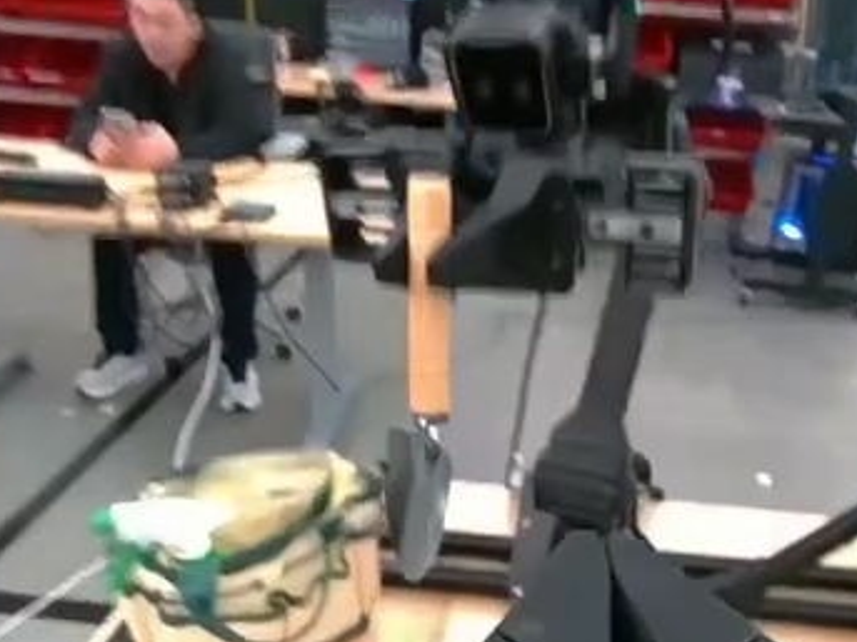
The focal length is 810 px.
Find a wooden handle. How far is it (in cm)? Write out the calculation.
Location: (428, 188)
Opposite edges: (429, 176), (429, 418)
Size in pixels = 418 − 176 = 242 px
True size ≈ 9.7 cm
Distance = focal length × true size ÷ size in pixels = 810 × 9.7 ÷ 242 = 32.5 cm
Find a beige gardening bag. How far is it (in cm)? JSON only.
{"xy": [228, 620], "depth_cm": 57.4}
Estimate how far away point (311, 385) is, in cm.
293.0
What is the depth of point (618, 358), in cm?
70.8
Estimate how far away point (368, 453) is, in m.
2.579
